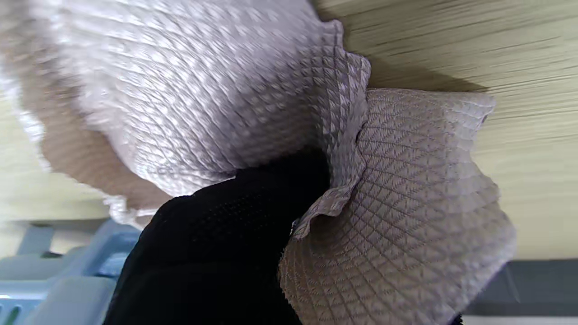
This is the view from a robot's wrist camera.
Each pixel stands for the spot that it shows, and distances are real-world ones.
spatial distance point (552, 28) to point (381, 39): 4.3 centimeters.
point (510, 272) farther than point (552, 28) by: 37.6 centimeters.
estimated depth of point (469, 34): 6.4 centimeters.
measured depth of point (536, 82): 7.8 centimeters.
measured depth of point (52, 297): 15.7 centimeters.
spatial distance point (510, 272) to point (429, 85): 55.6 centimeters.
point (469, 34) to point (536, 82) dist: 3.6 centimeters.
